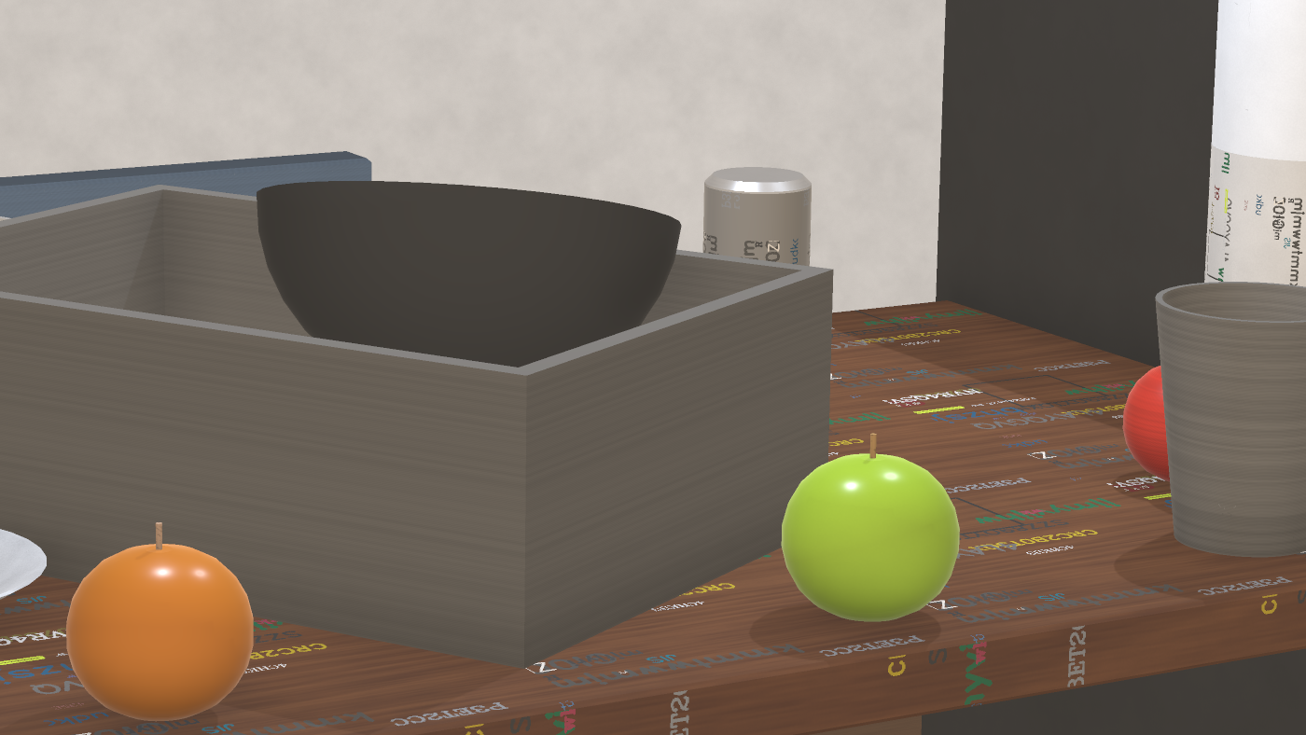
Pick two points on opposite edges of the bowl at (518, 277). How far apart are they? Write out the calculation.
Actual size ≈ 17.4 cm
Opposite edges: (262, 246), (659, 295)
Size in pixels = √((659 − 262)² + (295 − 246)²) = 400 px
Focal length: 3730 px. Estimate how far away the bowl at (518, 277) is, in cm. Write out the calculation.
Distance = focal length × actual size ÷ size in pixels = 3730 × 17.4 ÷ 400 = 162.3 cm
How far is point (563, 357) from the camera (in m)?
1.492
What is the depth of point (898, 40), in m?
4.297
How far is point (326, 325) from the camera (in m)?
1.612
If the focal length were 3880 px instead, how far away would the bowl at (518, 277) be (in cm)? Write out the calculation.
Distance = focal length × actual size ÷ size in pixels = 3880 × 17.4 ÷ 400 = 168.8 cm
